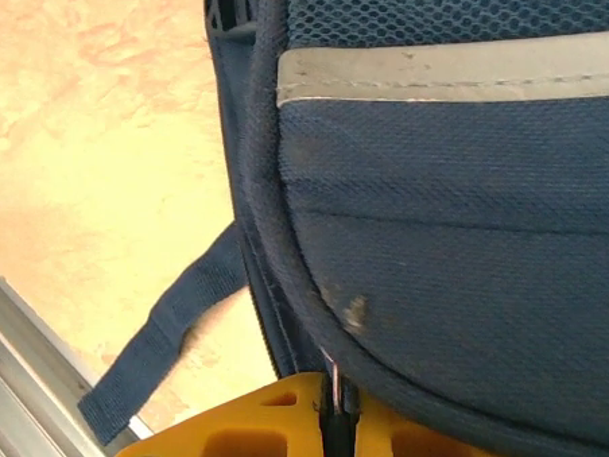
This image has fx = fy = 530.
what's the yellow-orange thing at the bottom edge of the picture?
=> the gripper's fingers
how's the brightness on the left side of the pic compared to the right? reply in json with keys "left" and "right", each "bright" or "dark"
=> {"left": "bright", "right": "dark"}
I want to know how far the backpack at x=518, y=263 is from the camera.
=> The camera is 70 mm from the backpack at x=518, y=263.
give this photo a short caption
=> close-up of a navy fabric bag
